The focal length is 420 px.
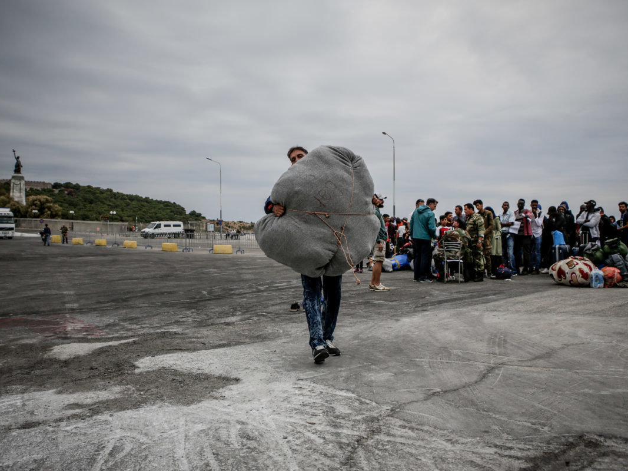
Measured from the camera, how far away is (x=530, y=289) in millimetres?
8190

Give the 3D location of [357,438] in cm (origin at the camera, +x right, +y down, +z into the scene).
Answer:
(23, 109, 226)

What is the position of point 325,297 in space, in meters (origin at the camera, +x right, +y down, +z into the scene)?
(0.11, 0.59, 4.02)

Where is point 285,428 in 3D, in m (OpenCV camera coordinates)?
(-0.16, 1.09, 2.39)

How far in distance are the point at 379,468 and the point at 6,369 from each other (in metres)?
3.37

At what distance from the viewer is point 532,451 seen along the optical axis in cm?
209

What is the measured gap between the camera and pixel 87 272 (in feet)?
43.2

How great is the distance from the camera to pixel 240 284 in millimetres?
10281

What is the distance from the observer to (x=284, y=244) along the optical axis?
11.7ft

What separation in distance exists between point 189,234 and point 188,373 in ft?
107

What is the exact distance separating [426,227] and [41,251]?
24616 millimetres

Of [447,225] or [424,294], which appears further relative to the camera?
[447,225]

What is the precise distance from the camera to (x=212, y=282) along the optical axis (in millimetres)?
10582

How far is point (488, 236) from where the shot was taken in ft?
36.8

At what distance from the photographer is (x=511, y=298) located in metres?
7.11

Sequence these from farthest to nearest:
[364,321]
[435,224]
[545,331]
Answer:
[435,224] → [364,321] → [545,331]

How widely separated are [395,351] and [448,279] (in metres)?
6.88

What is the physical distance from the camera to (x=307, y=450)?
2.15m

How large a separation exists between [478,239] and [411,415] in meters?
8.56

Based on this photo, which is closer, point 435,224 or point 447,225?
point 435,224

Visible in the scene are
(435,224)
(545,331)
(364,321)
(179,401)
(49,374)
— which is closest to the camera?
(179,401)

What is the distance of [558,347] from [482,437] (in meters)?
2.22
